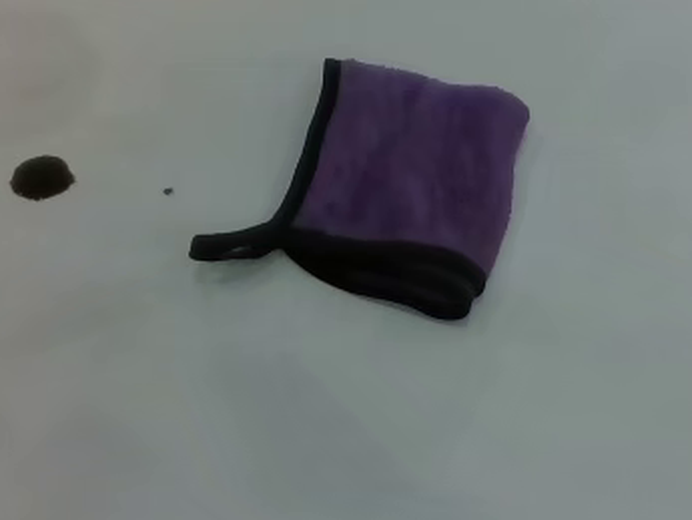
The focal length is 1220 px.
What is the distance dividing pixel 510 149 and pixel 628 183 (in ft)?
0.200

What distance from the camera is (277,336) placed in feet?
1.778

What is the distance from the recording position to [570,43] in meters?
0.653

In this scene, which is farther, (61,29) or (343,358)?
(61,29)

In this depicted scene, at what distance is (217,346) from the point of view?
53.8cm

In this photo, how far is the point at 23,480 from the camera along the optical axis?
1.636ft

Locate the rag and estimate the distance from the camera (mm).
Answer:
(402, 181), 578 mm

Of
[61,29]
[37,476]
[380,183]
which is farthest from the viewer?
[61,29]

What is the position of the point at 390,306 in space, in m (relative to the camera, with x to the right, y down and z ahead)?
(0.020, 0.021, 0.552)

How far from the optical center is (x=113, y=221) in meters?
0.576

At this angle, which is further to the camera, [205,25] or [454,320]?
[205,25]

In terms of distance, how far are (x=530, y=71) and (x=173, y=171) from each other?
0.192 m

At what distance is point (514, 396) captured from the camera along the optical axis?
52.6 centimetres

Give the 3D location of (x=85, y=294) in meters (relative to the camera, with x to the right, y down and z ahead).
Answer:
(-0.116, 0.016, 0.552)

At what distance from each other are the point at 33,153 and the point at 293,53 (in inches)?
5.56

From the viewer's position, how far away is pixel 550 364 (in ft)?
1.760

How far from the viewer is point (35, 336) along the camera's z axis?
0.539 m

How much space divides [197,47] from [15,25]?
92 mm
